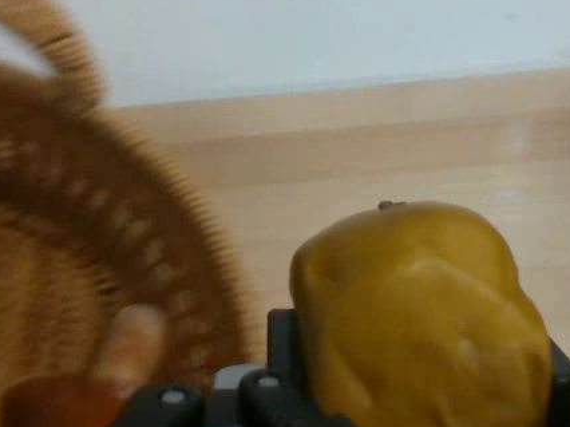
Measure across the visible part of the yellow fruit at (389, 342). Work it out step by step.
Real size ≈ 4.3 cm
Endpoints: (303, 347), (546, 333)
Apparent size = √((546 − 303)² + (347 − 333)²) = 243 px
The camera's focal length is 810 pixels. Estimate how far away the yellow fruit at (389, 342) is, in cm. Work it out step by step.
Distance = focal length × real size / apparent size = 810 × 4.3 / 243 = 14.3 cm
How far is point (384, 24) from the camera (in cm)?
38.8
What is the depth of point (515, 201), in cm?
36.5
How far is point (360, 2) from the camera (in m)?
0.39
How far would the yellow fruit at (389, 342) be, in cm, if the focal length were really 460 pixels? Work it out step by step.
Distance = focal length × real size / apparent size = 460 × 4.3 / 243 = 8.1 cm
